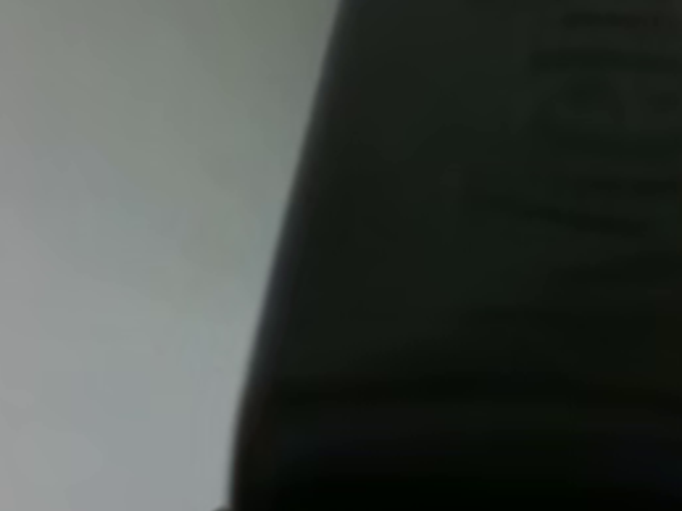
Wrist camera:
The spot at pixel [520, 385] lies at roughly 7.6 centimetres from the camera.
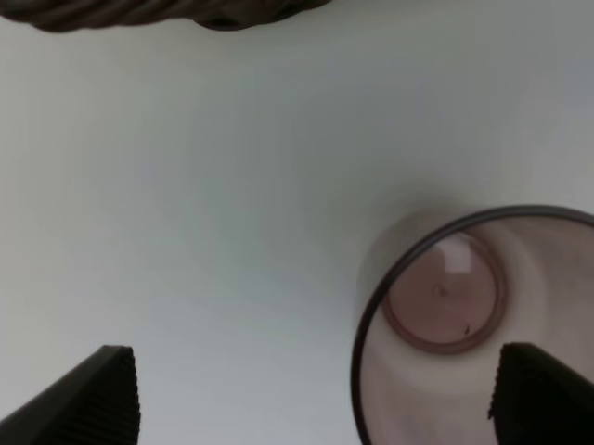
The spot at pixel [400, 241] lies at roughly 22.4 centimetres from the camera.
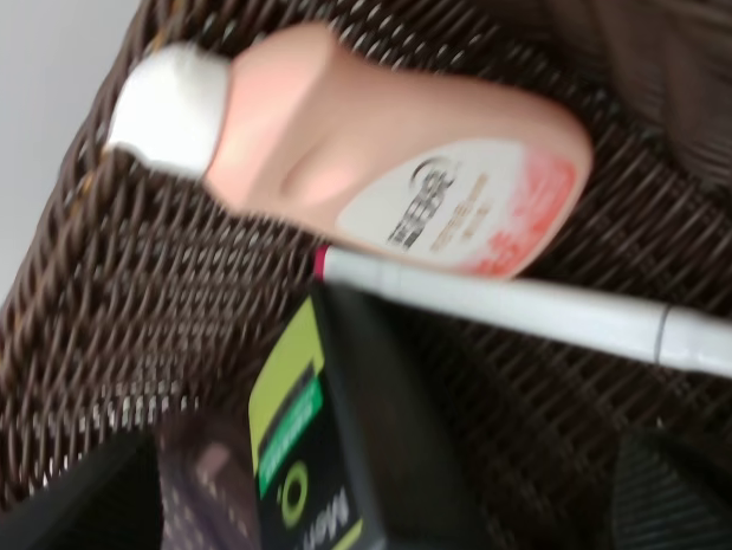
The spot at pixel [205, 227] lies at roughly 22.8 centimetres from the camera.
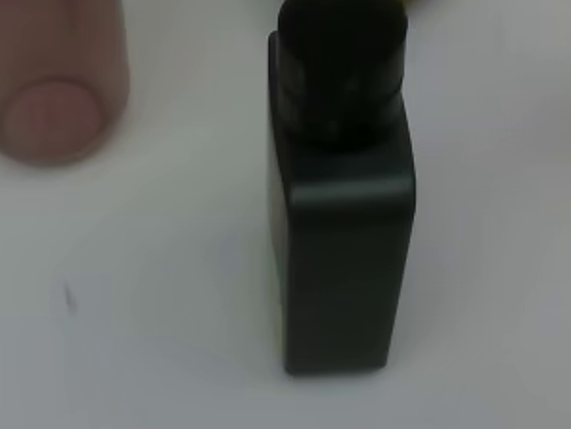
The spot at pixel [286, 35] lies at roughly 28.4 centimetres from the camera.
